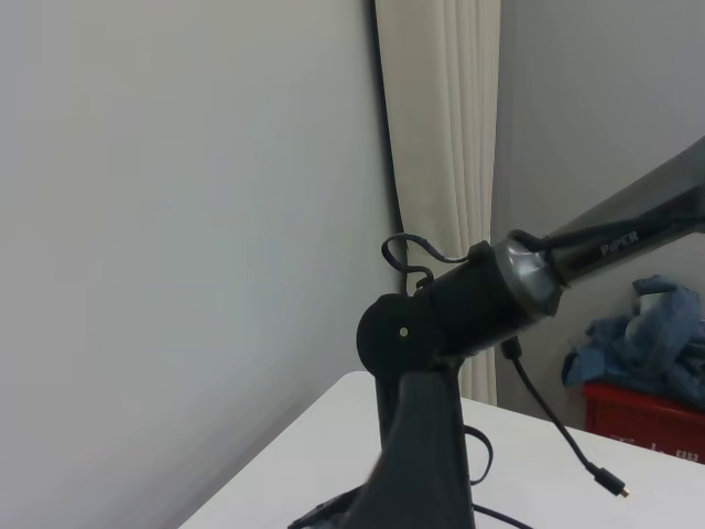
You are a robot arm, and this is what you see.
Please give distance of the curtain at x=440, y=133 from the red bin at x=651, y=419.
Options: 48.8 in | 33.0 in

33.0 in

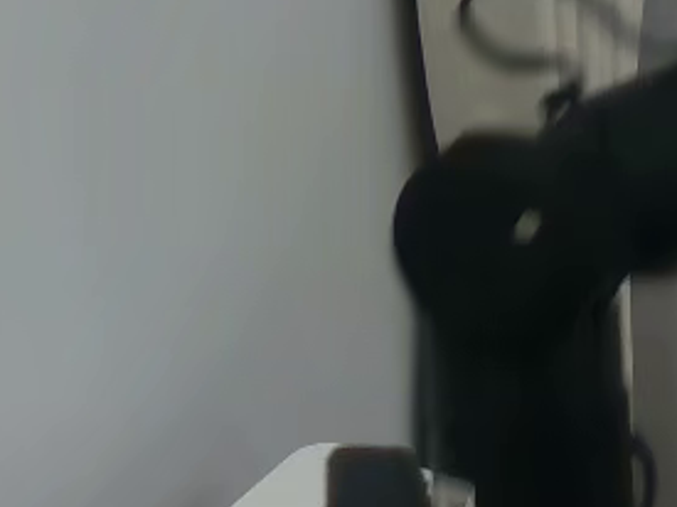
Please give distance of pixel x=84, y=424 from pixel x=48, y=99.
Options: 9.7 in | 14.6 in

9.7 in

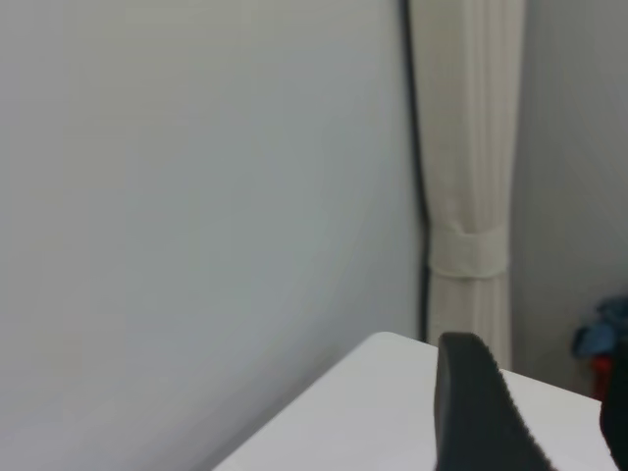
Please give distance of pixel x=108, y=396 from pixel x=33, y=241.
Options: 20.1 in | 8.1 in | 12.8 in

8.1 in

